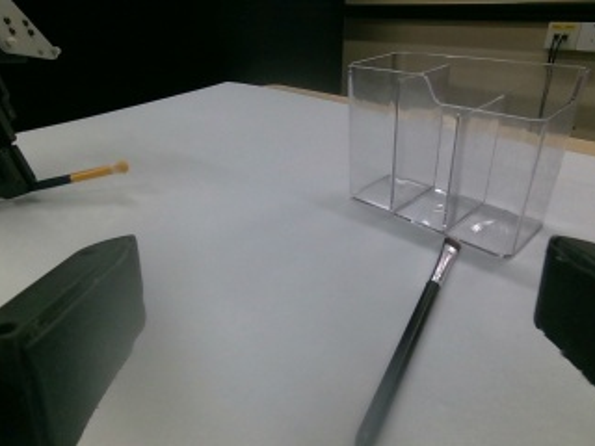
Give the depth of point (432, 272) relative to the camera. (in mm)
227
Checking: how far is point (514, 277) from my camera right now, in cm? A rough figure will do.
22
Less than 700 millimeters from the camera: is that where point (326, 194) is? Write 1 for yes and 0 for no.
1
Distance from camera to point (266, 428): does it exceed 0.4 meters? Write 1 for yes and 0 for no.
0
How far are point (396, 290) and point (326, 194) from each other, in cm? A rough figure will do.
12
